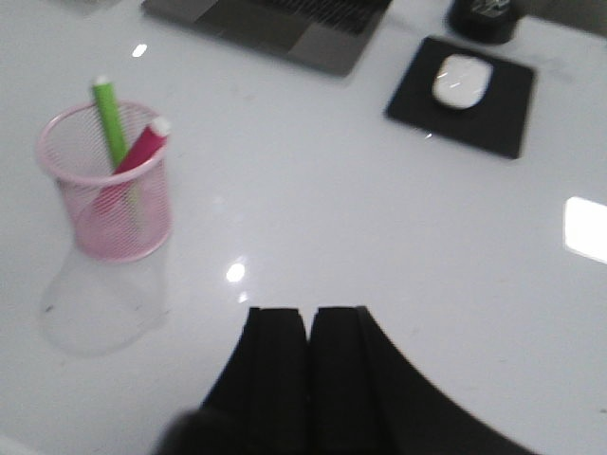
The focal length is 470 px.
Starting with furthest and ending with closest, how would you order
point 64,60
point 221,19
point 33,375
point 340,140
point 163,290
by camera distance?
point 221,19
point 64,60
point 340,140
point 163,290
point 33,375

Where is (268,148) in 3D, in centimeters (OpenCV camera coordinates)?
(-3.4, -7.3, 50.2)

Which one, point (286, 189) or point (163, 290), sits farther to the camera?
point (286, 189)

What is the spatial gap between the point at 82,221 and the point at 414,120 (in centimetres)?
37.8

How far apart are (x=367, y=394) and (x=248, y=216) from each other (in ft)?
1.180

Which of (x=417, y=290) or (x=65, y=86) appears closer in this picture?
(x=417, y=290)

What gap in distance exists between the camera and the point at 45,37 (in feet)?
1.936

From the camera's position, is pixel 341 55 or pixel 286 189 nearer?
pixel 286 189

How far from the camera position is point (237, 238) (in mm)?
420

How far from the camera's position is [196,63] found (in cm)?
58.8

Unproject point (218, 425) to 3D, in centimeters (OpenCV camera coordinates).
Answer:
(-1.3, 3.4, 7.6)

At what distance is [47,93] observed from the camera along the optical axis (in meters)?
0.525

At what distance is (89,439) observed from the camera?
30.5 centimetres

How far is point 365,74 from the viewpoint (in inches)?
23.97

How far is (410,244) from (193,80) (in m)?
0.326

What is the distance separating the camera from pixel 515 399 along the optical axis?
13.73 inches

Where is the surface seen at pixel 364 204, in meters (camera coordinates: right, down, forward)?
(0.064, -0.012, 0.462)

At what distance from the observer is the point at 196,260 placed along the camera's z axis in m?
0.401

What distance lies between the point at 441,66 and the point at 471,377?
15.61 inches

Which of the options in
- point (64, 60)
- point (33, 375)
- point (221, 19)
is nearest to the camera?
point (33, 375)

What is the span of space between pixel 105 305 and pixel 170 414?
0.102 m

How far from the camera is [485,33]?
0.690 meters
